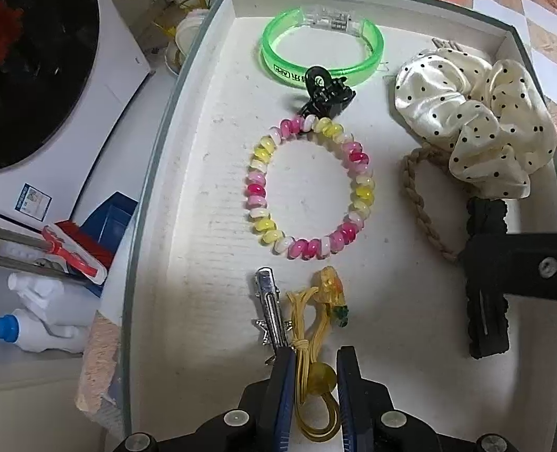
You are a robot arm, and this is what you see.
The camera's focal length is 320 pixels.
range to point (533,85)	5 inches.
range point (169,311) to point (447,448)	5 inches.
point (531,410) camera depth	5 inches.
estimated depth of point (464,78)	6 inches.
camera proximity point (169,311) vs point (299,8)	Point (169,311).
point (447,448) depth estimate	2 inches.
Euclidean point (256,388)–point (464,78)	7 inches.
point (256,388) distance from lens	4 inches.
